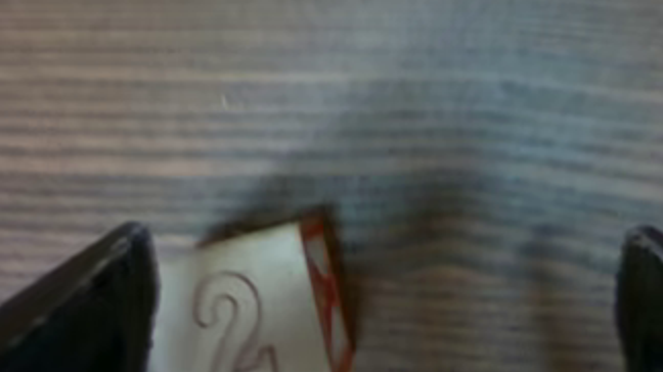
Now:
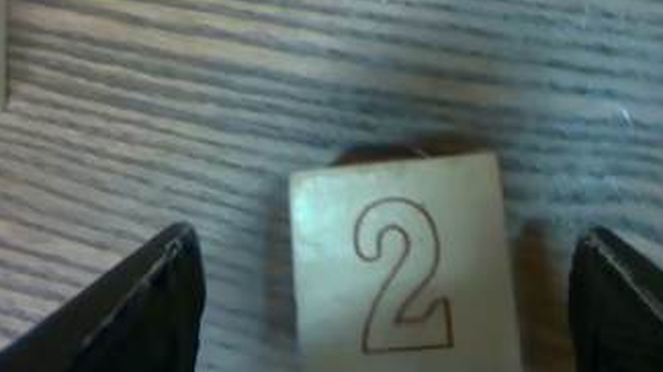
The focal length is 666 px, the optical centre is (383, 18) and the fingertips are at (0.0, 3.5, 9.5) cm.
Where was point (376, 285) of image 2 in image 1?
[214, 345]
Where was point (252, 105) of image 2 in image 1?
[123, 207]
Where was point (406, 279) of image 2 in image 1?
[236, 336]
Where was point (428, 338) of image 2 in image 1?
out of view
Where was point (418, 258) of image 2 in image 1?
[244, 318]
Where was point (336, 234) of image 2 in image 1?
[182, 308]
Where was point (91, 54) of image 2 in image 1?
out of view
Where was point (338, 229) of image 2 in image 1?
[183, 305]
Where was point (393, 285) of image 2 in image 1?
[227, 342]
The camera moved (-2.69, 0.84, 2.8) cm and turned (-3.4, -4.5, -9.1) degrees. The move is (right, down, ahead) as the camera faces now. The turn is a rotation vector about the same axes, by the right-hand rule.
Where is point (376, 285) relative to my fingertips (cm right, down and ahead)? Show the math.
Match in image 1: (214, 345)
Lens distortion: small
Without the rotation = (214, 345) rotated by (3.4, 4.5, 9.1) degrees = (228, 267)
Parallax in x = 228 - 376 = -148 px
Pixels from centre = 228 - 383 = -155 px
Depth = (focal length · move right - pixels from centre · move ahead) / parallax = (666 · (-2.69) - (-155) · 2.8) / (-148) = (-1791.54 - (-434)) / (-148) = -1357.54 / (-148) = 9.2 cm
Right of the camera = (x - centre x) · depth / focal length = (376 - 383) · 9.2 / 666 = -0.1 cm
Down from the camera = (y - centre y) · depth / focal length = (285 - 18) · 9.2 / 666 = 3.7 cm
From the fingertips = (right, down, depth) - fingertips = (-0.1, 3.7, 9.2) - (0.0, 3.5, 9.5) = (-0.1, 0.2, -0.3) cm
If I closed now, would that point be between the fingertips? yes
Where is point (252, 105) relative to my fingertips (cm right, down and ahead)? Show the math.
Match in image 1: (123, 207)
Lens distortion: small
Without the rotation = (123, 207) rotated by (3.4, 4.5, 9.1) degrees = (162, 123)
Parallax in x = 162 - 252 = -90 px
Pixels from centre = 162 - 383 = -221 px
Depth = (focal length · move right - pixels from centre · move ahead) / parallax = (666 · (-2.69) - (-221) · 2.8) / (-90) = (-1791.54 - (-618.8)) / (-90) = -1172.74 / (-90) = 13.0 cm
Right of the camera = (x - centre x) · depth / focal length = (252 - 383) · 13.0 / 666 = -2.6 cm
Down from the camera = (y - centre y) · depth / focal length = (105 - 18) · 13.0 / 666 = 1.7 cm
From the fingertips = (right, down, depth) - fingertips = (-2.6, 1.7, 13.0) - (0.0, 3.5, 9.5) = (-2.6, -1.8, 3.5) cm
If I closed now, would that point be between the fingertips? no
